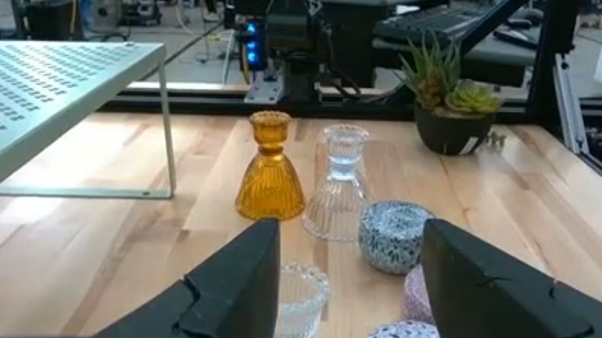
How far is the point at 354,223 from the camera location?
43.8cm

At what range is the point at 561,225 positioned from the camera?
0.477 m

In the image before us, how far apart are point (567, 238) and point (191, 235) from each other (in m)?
0.344

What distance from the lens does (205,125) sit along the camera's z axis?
0.686m

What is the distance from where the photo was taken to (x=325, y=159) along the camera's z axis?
59.4 centimetres

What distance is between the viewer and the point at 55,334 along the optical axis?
12.23 inches

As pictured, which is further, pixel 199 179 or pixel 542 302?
pixel 199 179

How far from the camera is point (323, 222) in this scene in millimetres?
441

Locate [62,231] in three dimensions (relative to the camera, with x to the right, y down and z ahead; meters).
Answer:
(-0.201, 0.052, 0.419)

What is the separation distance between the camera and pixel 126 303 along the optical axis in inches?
13.42

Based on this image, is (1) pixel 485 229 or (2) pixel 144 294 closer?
(2) pixel 144 294

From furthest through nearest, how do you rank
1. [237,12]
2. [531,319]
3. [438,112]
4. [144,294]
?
[237,12]
[438,112]
[144,294]
[531,319]

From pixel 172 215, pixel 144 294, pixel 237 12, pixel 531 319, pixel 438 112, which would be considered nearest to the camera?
pixel 531 319

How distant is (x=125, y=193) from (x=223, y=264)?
1.422ft

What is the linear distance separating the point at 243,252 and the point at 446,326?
1.60 inches

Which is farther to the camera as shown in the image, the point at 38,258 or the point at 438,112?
the point at 438,112

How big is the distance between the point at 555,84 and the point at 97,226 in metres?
0.616

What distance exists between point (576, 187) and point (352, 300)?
1.155 ft

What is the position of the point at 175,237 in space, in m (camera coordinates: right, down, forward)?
(-0.107, 0.058, 0.420)

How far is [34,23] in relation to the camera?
3617 millimetres

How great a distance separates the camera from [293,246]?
41.9cm

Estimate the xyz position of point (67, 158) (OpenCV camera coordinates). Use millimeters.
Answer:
(-261, -12, 551)

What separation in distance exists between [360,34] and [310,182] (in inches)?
20.05
